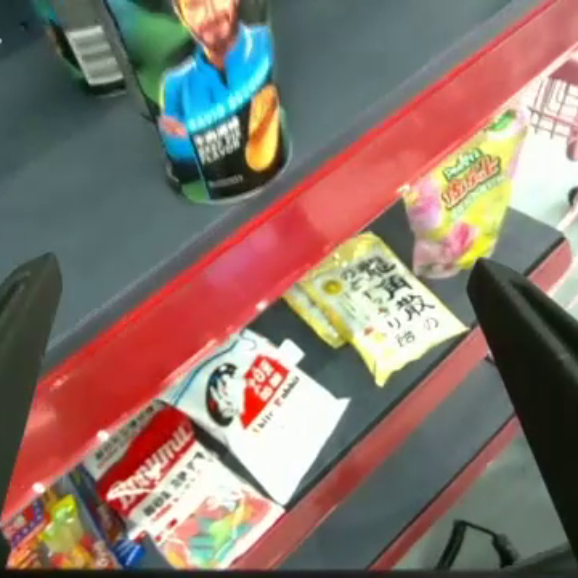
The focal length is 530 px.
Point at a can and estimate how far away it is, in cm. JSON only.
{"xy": [195, 42], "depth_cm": 19.2}
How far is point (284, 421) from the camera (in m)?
0.596
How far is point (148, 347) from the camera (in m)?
0.226
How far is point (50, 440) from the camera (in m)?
0.216
